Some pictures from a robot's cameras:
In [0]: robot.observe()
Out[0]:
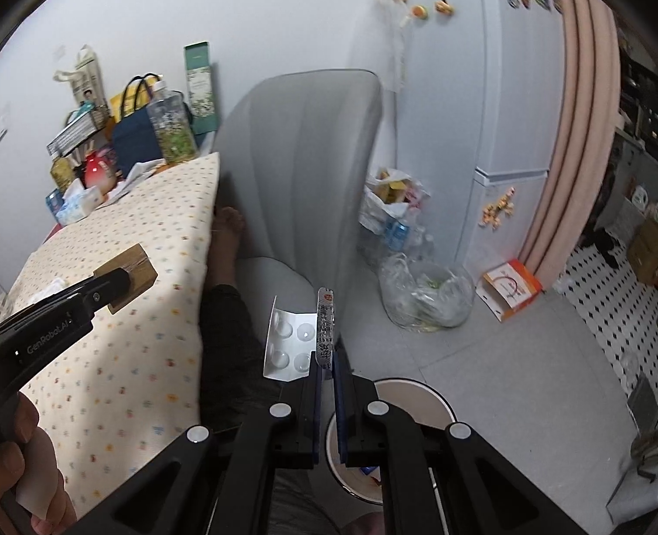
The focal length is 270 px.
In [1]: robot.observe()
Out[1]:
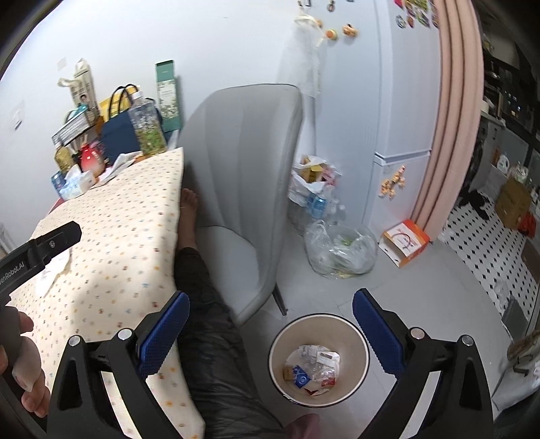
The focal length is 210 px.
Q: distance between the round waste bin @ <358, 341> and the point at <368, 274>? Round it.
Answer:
64 cm
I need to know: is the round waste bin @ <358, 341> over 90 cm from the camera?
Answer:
no
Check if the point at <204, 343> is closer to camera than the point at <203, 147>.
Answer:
yes
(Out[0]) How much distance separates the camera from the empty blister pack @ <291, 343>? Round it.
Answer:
14 cm
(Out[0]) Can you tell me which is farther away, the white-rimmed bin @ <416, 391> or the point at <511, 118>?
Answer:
the point at <511, 118>
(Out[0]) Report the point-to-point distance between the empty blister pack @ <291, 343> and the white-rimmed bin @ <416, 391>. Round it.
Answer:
41 cm
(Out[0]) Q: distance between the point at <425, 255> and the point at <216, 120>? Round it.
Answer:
98 cm
